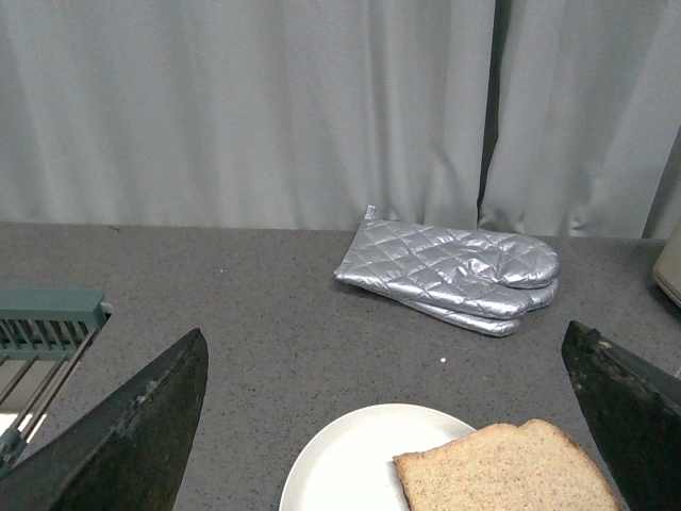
Next, the distance between the white plate near [352, 459] and the point at [649, 257]. In m, please.
About 0.548m apart.
Next, the distance between the bread near [512, 473] and the silver oven mitts near [452, 272]. In m, please.
About 0.249m apart.
Next, the distance between the point at [283, 199] and the point at [501, 359]. In m, please.
About 0.372m apart.
Next, the distance between the point at [253, 79] and the point at [310, 176]. In m, please.
About 0.147m apart.
Next, the distance between the point at [474, 261] and the point at [525, 120]. In m, please.
About 0.197m apart.
